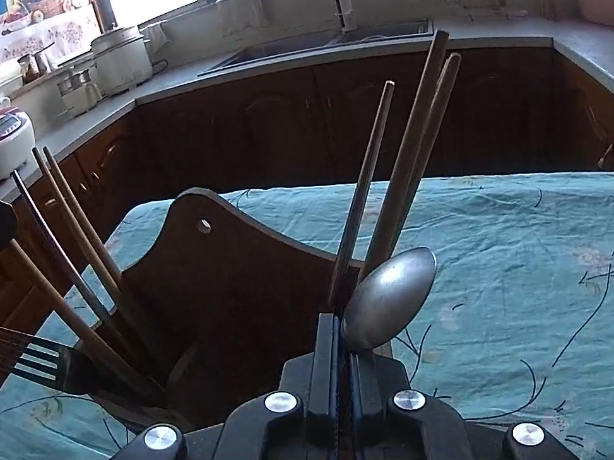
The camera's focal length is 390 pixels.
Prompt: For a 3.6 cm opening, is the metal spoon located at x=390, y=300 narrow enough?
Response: Yes

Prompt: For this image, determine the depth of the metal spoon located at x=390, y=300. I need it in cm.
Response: Around 10.0 cm

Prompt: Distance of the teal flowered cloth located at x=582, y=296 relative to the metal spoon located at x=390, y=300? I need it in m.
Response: Around 0.262 m

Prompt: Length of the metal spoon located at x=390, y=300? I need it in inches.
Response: Around 1.3 in

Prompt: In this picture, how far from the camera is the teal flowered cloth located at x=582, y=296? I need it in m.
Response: Around 0.275 m

